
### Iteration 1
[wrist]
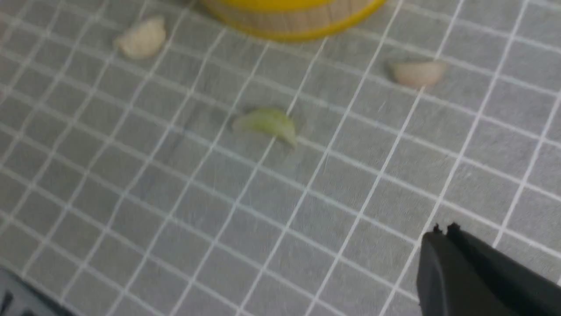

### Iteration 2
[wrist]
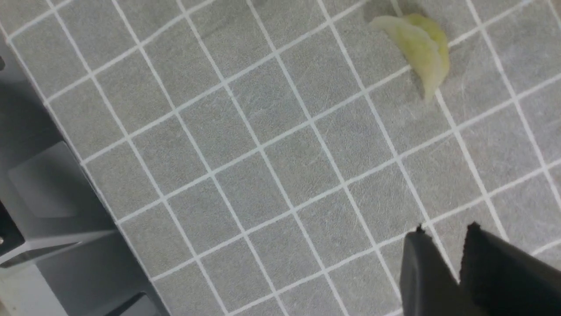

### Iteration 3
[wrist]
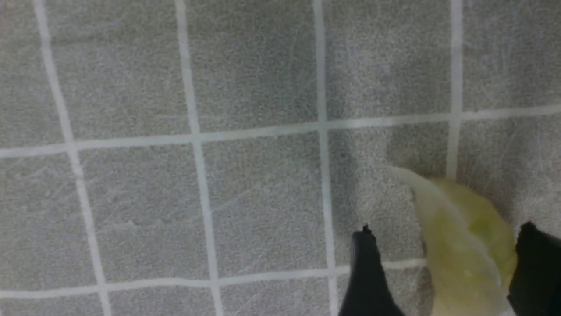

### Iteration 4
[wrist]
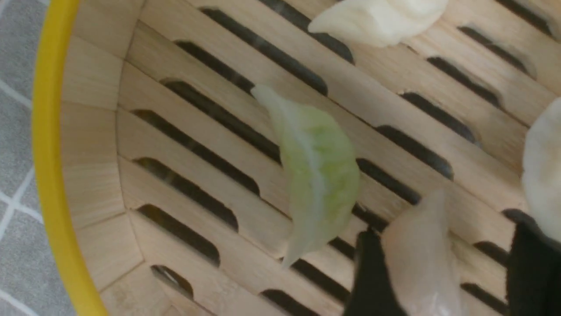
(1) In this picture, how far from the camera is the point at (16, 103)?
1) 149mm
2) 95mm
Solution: 1)
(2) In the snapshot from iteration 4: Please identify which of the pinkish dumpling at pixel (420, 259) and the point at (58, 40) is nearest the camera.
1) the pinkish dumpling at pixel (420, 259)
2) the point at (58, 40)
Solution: 2)
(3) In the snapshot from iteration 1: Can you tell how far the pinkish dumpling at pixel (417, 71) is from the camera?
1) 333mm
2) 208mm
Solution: 1)
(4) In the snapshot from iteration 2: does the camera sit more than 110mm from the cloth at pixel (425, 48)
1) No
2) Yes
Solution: 2)
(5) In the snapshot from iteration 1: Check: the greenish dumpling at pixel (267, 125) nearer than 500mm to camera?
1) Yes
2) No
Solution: 1)
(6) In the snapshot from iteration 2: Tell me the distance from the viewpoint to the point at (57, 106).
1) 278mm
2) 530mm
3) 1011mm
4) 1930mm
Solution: 1)
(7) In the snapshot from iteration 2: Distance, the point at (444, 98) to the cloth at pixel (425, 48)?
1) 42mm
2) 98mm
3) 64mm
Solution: 1)
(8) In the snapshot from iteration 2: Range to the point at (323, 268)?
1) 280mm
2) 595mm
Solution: 1)
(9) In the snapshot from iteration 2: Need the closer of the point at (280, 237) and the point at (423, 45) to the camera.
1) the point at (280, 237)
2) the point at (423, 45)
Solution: 2)
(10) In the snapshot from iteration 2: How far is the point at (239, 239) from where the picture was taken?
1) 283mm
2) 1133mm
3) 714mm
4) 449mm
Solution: 1)
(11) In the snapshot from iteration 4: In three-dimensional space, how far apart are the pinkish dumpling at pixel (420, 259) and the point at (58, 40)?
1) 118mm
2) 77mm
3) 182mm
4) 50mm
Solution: 1)
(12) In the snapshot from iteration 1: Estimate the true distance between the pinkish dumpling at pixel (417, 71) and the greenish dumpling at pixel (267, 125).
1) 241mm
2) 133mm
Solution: 2)
